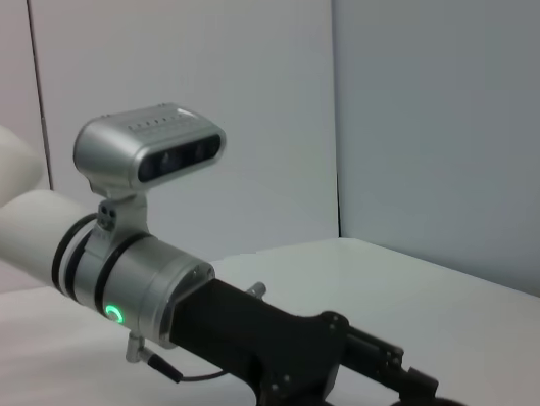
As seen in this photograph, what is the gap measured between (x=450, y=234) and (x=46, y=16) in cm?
53.1

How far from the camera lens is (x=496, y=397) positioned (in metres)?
0.43

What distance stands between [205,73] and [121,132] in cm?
48.9

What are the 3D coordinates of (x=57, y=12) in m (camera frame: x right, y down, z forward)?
(-0.239, -0.215, 0.717)

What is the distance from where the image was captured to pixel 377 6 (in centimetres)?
78.9

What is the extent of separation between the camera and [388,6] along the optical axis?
77.0 centimetres

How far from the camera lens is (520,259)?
0.66 metres

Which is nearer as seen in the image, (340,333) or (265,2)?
(340,333)

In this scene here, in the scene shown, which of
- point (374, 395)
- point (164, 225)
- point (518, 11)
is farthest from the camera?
point (164, 225)

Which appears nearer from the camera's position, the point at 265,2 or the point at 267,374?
the point at 267,374

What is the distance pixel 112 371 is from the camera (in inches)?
19.92

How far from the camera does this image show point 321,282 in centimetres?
70.9

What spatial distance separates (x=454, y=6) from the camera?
67.9 cm

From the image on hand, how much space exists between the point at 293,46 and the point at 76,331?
1.554 feet

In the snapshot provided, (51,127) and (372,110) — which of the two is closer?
(51,127)

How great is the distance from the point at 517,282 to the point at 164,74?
19.06 inches

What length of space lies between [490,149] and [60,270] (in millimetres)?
479

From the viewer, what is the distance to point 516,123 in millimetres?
635

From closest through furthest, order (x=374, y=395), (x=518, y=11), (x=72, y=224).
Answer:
1. (x=72, y=224)
2. (x=374, y=395)
3. (x=518, y=11)

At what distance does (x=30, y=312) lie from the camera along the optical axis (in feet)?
2.19

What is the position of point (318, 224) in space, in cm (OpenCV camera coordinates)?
(7.3, 3.2, 91.6)

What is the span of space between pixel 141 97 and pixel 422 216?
381mm

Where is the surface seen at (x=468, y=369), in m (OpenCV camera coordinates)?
(0.152, 0.128, 0.471)
